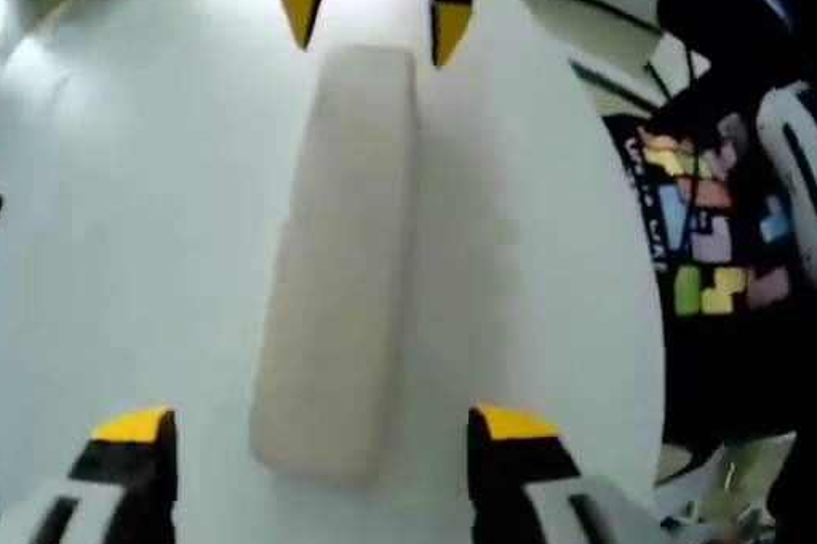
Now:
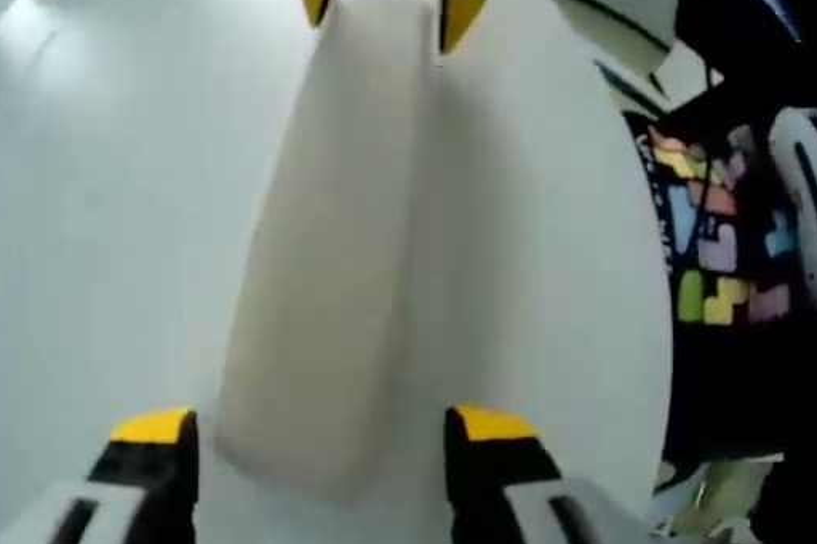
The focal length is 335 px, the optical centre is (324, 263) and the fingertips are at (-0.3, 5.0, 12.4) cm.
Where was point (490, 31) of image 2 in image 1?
[478, 43]
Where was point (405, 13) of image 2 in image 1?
[389, 62]
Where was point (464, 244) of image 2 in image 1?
[461, 262]
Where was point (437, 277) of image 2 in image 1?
[440, 293]
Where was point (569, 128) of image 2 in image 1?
[554, 142]
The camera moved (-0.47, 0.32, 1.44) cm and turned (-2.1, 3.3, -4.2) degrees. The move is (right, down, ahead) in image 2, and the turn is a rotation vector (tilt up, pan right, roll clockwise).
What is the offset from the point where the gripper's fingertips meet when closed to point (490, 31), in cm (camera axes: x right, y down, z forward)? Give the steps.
Match in image 1: (478, 43)
Lens distortion: too large to triangulate
Depth by eye: about 17.2 cm
Right of the camera: about 11.7 cm
Down from the camera: about -16.3 cm
From the fingertips = (right, down, depth) - fingertips = (11.7, -16.3, 17.2) - (-0.3, 5.0, 12.4) = (12.0, -21.3, 4.8) cm
Between the fingers? no
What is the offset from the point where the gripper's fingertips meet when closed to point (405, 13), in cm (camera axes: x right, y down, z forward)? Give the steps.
Match in image 1: (389, 62)
Lens distortion: too large to triangulate
Depth by eye: about 13.9 cm
Right of the camera: about 4.3 cm
Down from the camera: about -13.4 cm
From the fingertips = (right, down, depth) - fingertips = (4.3, -13.4, 13.9) - (-0.3, 5.0, 12.4) = (4.6, -18.4, 1.5) cm
Between the fingers? no
